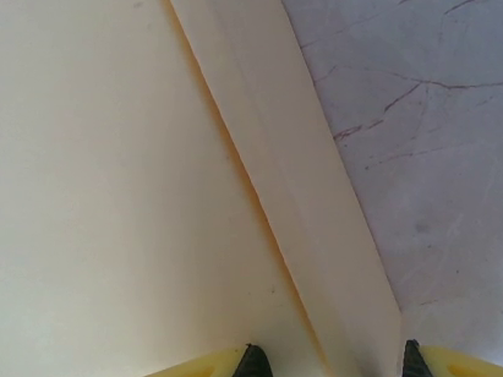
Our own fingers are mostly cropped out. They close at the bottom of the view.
How far off is the paper box @ <83, 140> from the hand's fingertips? 6.3 centimetres.
